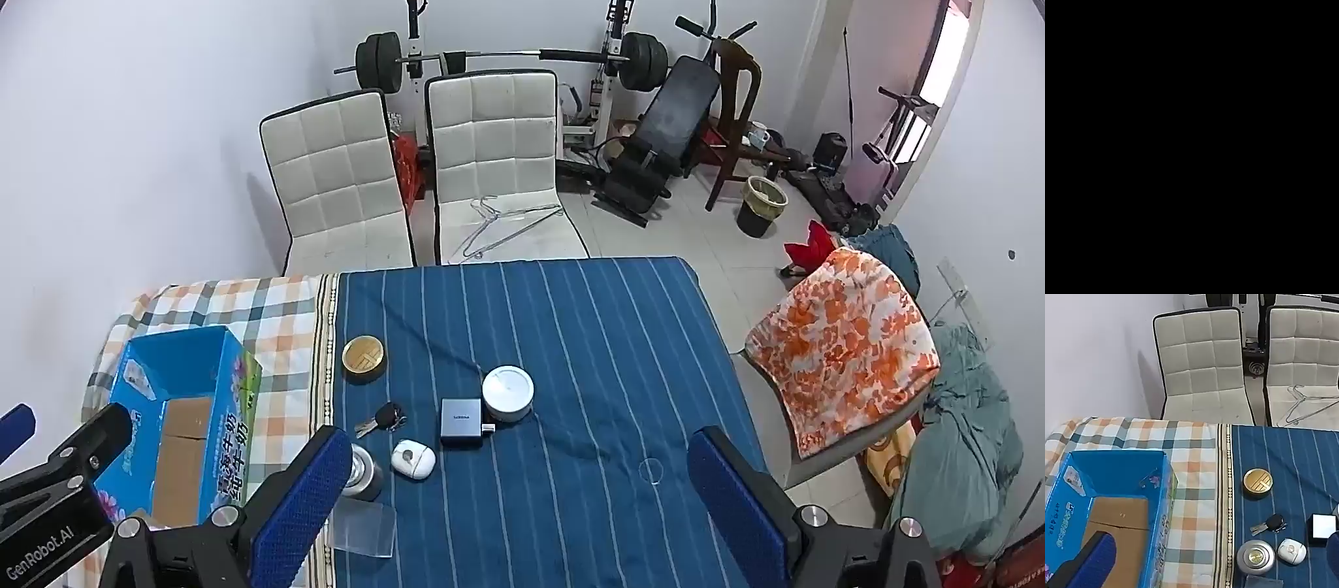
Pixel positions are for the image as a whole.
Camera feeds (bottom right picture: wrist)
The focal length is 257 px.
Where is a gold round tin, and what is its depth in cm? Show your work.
Location: (1258, 483)
Opposite edges: (1242, 479), (1272, 485)
Size in the image = √((1272 − 1242)² + (485 − 479)²) = 31 px
Real size ≈ 6.6 cm
Depth = focal length × real size ÷ size in the image = 257 × 6.6 ÷ 31 = 54.7 cm
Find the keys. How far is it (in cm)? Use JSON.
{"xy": [1269, 524], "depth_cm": 50.8}
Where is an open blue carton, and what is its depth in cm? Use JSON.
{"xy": [1125, 548], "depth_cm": 48.8}
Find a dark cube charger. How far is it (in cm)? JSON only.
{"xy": [1323, 528], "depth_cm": 47.6}
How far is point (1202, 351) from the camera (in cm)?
109.7
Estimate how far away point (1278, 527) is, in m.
0.51
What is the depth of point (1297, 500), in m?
0.54
